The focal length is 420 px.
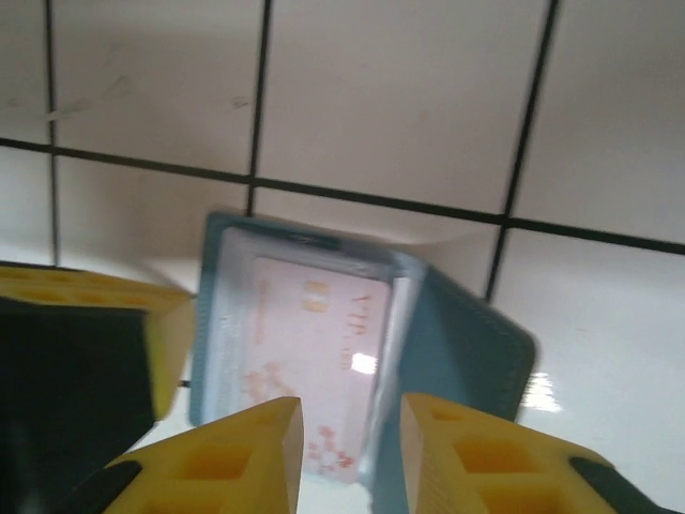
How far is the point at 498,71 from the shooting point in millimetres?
143

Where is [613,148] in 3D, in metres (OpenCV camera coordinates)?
(0.091, -0.038, 0.140)

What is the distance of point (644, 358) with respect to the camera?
0.151m

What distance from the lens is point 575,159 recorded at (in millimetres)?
143

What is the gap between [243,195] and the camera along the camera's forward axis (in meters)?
0.175

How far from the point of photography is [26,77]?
18.8 centimetres

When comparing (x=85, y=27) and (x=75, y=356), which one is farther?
(x=85, y=27)

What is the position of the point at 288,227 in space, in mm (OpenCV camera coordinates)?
(-22, -14, 173)

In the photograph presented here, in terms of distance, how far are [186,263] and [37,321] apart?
9.7 centimetres

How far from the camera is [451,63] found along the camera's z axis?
14.6 cm

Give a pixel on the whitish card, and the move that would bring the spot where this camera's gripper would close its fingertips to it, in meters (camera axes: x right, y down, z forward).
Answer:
[316,365], offset (-0.013, 0.009, 0.085)

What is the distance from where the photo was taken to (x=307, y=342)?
177 millimetres

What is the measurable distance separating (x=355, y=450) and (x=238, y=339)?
0.071 metres

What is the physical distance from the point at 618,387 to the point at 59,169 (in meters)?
0.253

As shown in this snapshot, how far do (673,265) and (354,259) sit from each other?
111mm

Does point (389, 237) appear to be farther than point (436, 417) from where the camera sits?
Yes

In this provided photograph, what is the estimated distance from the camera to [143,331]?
11.2 cm

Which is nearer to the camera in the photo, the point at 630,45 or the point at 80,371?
the point at 80,371
